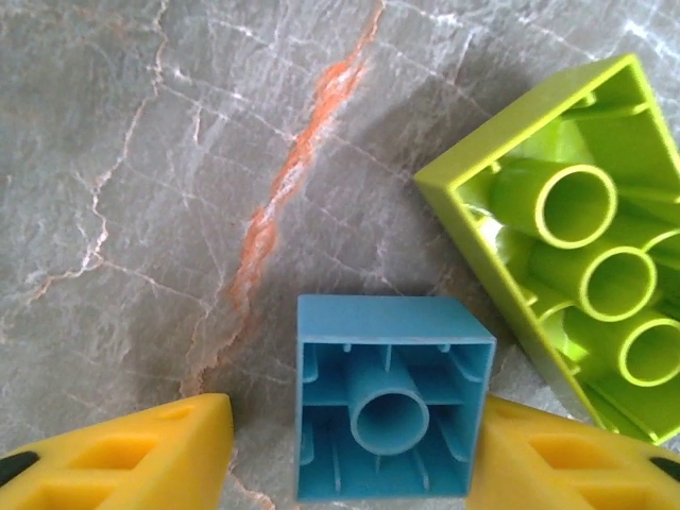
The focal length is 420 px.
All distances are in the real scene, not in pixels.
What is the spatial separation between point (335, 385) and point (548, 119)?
0.183 ft

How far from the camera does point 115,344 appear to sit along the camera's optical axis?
0.284 feet

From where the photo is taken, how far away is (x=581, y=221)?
0.068 meters

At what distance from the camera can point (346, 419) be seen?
3.30 inches

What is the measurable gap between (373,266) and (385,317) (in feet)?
0.054

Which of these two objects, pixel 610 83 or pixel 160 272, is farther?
pixel 160 272

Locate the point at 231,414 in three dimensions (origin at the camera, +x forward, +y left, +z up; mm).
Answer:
(92, 23, -35)

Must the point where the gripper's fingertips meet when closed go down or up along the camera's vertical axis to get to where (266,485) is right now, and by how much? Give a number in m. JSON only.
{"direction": "down", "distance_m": 0.020}

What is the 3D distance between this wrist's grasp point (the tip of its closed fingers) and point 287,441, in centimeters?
1.5

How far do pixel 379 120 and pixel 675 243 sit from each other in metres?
0.057

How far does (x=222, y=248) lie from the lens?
8.3 centimetres

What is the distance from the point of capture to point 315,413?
0.084m

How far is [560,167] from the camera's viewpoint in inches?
2.51

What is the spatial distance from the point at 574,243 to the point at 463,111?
0.032m

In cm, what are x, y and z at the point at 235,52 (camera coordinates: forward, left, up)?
(7.4, 1.8, 3.6)

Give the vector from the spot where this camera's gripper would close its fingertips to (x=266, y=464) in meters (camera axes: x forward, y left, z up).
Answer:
(0.003, 0.017, -0.014)

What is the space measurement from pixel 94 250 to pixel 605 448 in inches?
3.81

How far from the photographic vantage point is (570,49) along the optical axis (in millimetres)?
78

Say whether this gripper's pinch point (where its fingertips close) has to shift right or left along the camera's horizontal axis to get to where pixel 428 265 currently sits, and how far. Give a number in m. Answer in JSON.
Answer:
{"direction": "right", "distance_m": 0.018}

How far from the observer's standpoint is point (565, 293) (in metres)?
0.073

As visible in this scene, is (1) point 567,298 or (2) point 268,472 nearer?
(1) point 567,298

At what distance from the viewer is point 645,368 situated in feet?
0.250

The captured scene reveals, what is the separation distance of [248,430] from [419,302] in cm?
4.9

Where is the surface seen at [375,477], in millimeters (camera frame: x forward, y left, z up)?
(75, -7, -40)

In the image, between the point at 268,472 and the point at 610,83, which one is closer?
the point at 610,83
